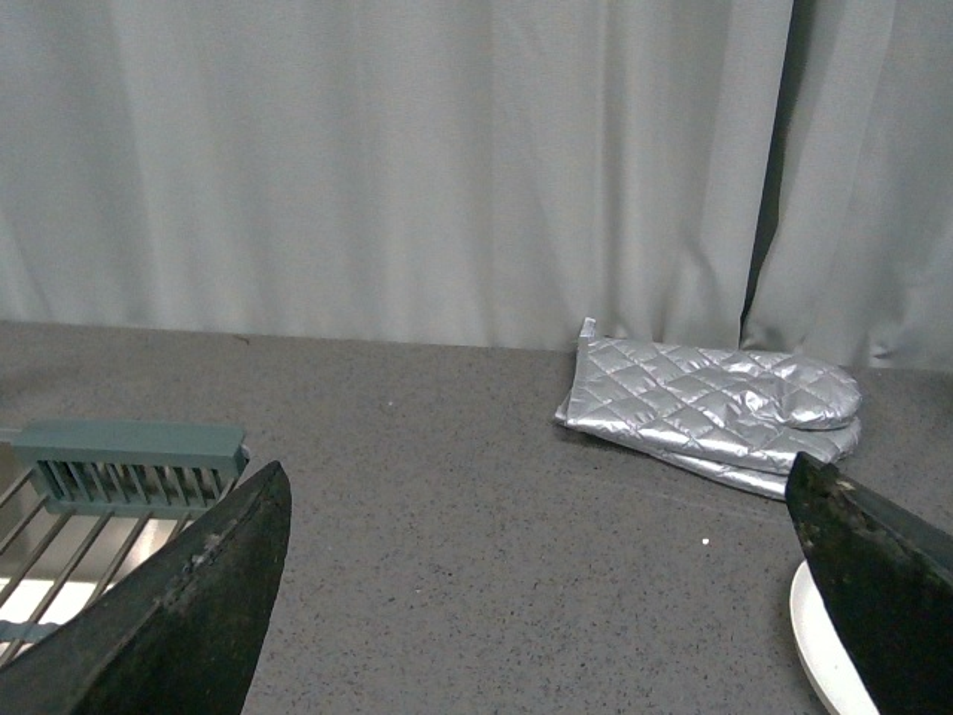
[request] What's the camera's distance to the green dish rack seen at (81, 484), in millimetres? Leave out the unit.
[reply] 490
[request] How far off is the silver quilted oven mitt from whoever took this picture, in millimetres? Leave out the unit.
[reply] 514
